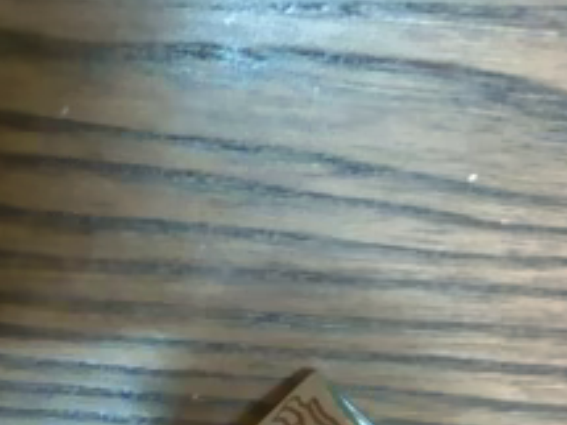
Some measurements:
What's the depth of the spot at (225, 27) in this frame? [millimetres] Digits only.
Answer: 110
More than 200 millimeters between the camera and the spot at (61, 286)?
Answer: no
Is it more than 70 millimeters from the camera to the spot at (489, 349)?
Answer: yes
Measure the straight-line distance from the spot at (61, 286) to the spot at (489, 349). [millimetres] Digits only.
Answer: 61
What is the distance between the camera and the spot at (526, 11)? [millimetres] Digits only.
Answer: 119
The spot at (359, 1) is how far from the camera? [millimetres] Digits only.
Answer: 113
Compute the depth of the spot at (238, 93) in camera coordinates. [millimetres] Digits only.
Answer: 112
